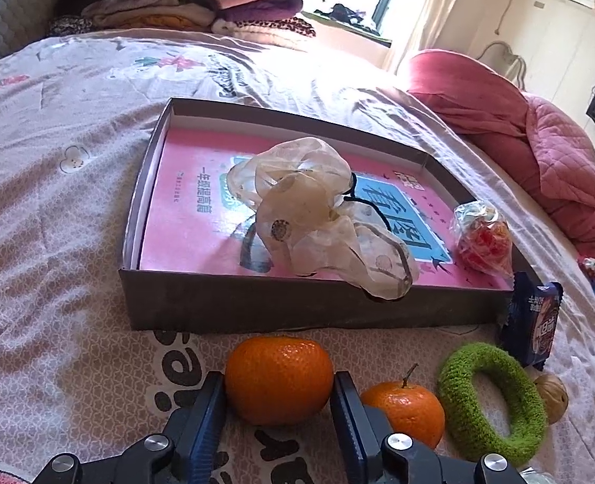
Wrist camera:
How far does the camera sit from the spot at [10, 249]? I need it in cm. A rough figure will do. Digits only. 12
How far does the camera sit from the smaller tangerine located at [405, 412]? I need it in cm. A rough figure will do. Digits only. 10
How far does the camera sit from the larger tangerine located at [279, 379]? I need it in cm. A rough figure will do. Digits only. 10
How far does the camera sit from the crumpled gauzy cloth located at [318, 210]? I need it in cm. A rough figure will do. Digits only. 13
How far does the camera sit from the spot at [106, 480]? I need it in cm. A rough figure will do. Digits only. 5
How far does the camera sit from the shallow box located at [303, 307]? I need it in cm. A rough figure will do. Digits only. 14
